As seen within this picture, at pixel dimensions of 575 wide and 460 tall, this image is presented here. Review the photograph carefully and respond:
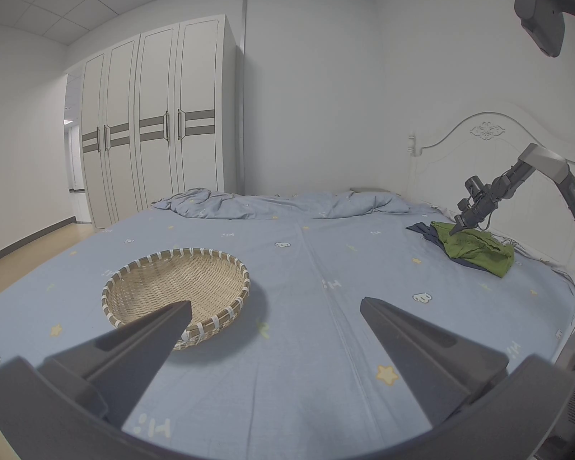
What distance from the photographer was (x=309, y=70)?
1465 mm

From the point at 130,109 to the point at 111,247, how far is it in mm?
1331

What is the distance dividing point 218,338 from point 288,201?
0.784 metres

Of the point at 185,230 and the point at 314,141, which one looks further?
the point at 314,141

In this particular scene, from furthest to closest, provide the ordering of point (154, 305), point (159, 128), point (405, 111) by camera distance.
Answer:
point (405, 111)
point (159, 128)
point (154, 305)

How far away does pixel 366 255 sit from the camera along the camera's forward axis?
1.910ft

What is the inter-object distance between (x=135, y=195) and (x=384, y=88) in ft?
8.894

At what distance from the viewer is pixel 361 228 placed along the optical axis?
0.797 meters

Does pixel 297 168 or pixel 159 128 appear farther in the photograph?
pixel 297 168

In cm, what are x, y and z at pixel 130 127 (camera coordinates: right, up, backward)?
(-130.5, 82.7, -108.7)

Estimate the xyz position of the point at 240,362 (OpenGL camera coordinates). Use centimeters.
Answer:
(-7.0, -20.7, -25.0)

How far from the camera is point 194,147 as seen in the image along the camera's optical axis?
1.217 m

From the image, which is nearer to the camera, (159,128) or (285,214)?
(285,214)

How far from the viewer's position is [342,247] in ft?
2.092

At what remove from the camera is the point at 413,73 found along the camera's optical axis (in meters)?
1.062

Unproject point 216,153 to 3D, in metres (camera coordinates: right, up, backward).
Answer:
(-0.530, 0.569, -1.252)

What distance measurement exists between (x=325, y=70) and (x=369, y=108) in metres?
0.602

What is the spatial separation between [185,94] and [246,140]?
734mm

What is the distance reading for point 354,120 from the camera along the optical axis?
1680 mm

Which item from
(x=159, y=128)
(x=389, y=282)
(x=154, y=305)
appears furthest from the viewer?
(x=159, y=128)

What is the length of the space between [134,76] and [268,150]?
1.425 metres

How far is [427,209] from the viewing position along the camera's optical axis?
1.093 meters

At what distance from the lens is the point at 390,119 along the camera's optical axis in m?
1.562
